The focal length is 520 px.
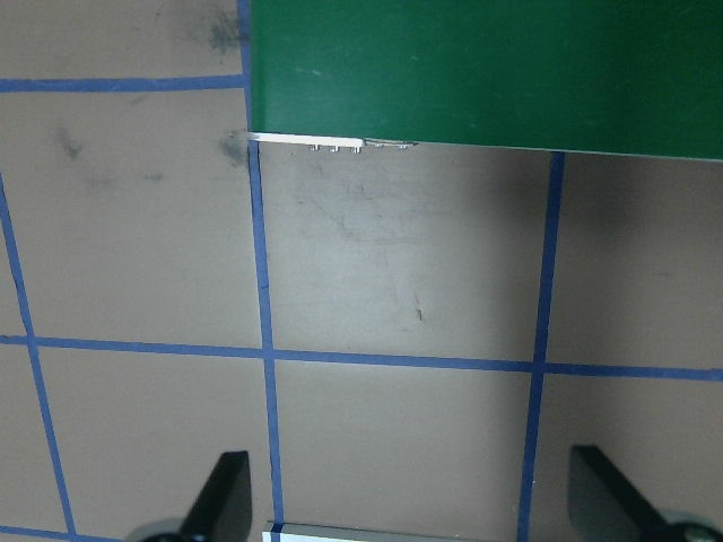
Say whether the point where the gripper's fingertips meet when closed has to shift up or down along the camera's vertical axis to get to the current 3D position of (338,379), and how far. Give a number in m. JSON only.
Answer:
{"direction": "down", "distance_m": 0.043}

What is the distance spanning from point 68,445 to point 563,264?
20.62 inches

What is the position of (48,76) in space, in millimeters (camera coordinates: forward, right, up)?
(438, -268, 163)

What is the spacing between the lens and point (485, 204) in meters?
0.421

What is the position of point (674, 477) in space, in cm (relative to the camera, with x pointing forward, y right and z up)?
(46.7, 27.7, -18.6)

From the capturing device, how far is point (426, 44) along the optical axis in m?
0.327

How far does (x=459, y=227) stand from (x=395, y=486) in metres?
0.262

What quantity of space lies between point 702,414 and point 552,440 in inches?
4.97

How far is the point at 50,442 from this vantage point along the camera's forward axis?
549 millimetres

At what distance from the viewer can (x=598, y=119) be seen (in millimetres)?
327

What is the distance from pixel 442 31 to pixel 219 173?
21.8 cm

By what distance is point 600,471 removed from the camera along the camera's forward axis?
0.421 feet

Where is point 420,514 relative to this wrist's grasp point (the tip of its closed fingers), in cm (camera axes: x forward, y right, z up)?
(35.3, 4.2, -18.2)

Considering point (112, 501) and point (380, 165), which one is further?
point (112, 501)

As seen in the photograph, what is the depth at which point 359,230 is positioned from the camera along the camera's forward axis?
17.34 inches

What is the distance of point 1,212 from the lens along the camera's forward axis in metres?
0.480

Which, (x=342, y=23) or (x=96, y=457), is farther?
(x=96, y=457)

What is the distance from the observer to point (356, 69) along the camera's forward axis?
1.101ft

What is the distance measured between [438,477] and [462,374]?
0.111 meters

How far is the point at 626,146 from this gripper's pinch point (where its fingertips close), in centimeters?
26.4

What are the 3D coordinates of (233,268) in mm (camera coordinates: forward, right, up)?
(465, -118, 2)

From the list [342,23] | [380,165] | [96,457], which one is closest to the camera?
[342,23]

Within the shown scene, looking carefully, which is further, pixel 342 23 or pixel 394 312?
pixel 394 312

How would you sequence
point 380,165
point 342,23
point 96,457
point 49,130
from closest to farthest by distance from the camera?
point 342,23 < point 380,165 < point 49,130 < point 96,457

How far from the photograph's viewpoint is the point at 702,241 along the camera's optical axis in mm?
407

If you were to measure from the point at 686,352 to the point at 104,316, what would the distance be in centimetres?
52.0

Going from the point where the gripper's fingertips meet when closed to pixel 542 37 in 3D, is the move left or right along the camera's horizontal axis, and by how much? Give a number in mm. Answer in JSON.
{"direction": "right", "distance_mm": 97}
